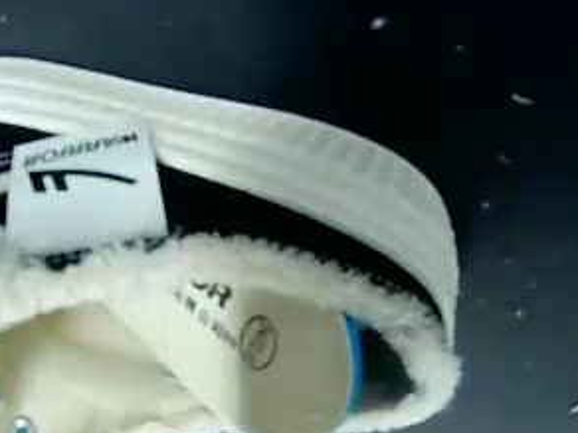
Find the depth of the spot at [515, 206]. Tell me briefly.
Maybe 10.7 cm.
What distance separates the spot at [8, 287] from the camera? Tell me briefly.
Looks like 6.0 cm.
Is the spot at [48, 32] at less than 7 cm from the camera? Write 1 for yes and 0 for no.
0
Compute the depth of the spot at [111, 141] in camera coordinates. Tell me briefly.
That's 9.1 cm.
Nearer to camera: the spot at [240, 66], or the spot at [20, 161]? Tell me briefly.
Should be the spot at [20, 161].
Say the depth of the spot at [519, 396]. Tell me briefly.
Roughly 14.7 cm from the viewpoint.
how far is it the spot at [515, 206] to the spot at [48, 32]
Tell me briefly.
approx 15.5 cm
